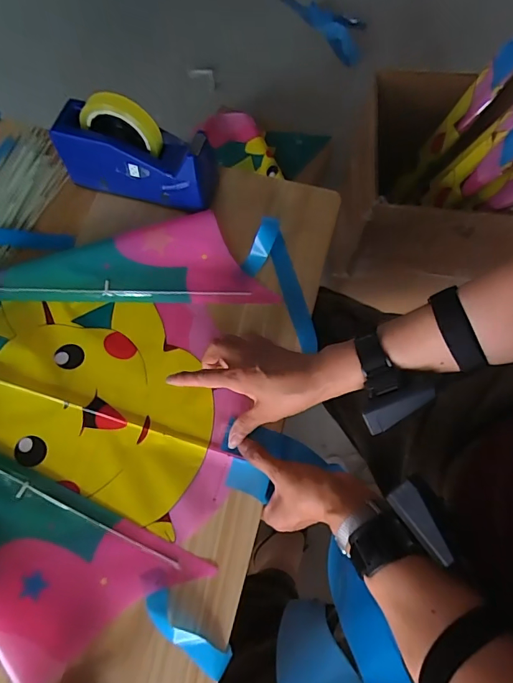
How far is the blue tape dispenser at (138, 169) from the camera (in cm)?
56.7
